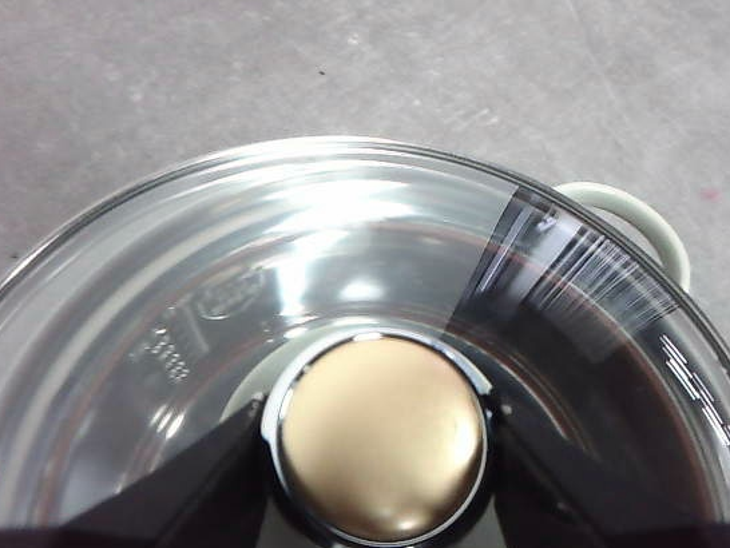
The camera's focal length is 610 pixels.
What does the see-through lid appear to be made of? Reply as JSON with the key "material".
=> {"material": "glass"}
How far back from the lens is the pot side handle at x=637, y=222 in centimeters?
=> 25.6
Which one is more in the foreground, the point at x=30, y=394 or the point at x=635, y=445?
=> point at x=30, y=394
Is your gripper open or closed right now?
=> It is partly closed, with its fingers on either side of the round knob.
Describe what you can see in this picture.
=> A clear lid with a round gold-topped knob sits on a pot with a pale side handle, on a mottled grey surface, with dark gripper fingers on either side of the knob.
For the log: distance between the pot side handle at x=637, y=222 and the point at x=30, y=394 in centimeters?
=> 23.1
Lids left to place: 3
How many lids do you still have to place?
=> 3 lids
